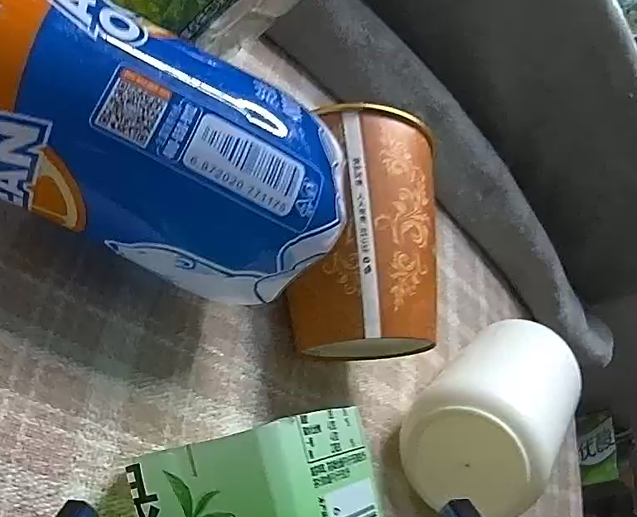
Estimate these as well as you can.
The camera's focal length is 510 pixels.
Prompt: Point [442, 264] and point [193, 225]: which is further from the camera? Answer in a sentence.
Response: From the camera's viewpoint, the farther of point [442, 264] and point [193, 225] is point [442, 264].

Prompt: Let me check the distance from point [190, 93] to point [108, 120]. Answer in a sentence.
Response: The distance separating point [190, 93] and point [108, 120] is roughly 0.8 inches.

Prompt: is the camera less than 7.3 inches away from point [190, 93]
Response: Yes.

